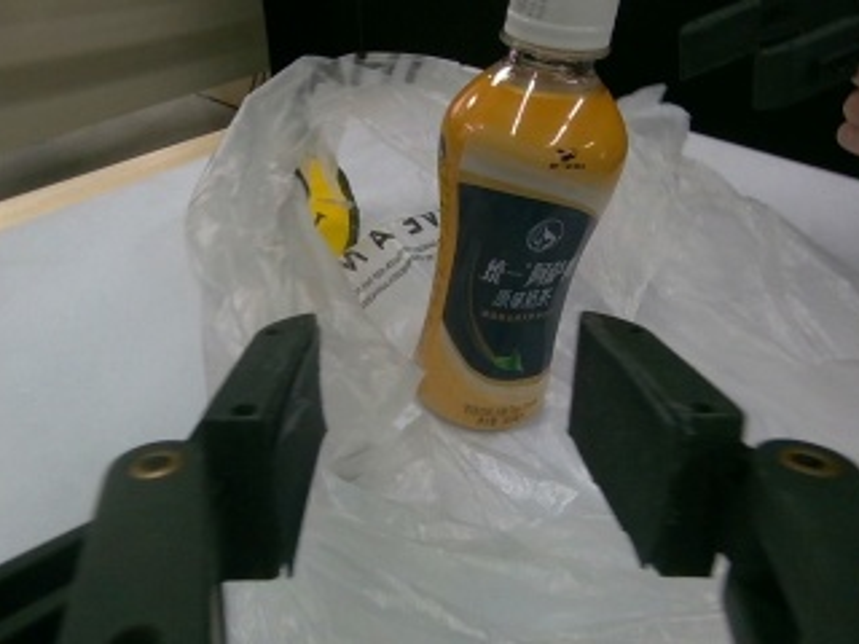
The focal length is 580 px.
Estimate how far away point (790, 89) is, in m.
0.25
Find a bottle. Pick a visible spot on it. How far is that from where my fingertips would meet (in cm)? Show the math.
Where the fingertips would meet: pixel (441, 361), depth ≈ 11.4 cm
Bottle: pixel (519, 229), depth ≈ 18.7 cm
Forward = object depth - fingertip depth = 18.7 - 11.4 = 7.3 cm
Right of the fingertips ≈ 3.1 cm
Down from the fingertips ≈ -3.7 cm
Straight-line distance = sqrt(forward^2 + right^2 + down^2) = sqrt(7.3^2 + 3.1^2 + (-3.7)^2) = 8.8 cm
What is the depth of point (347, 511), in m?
0.22
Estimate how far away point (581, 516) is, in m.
0.22
